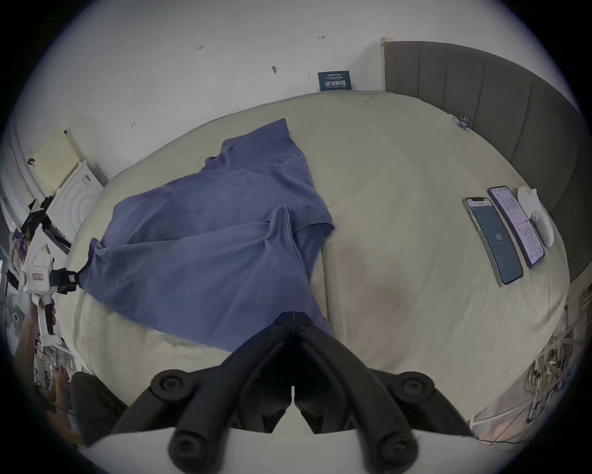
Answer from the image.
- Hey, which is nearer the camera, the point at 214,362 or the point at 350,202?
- the point at 214,362
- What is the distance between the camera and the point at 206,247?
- about 20.5 centimeters
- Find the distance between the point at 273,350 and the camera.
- about 6.9 centimeters
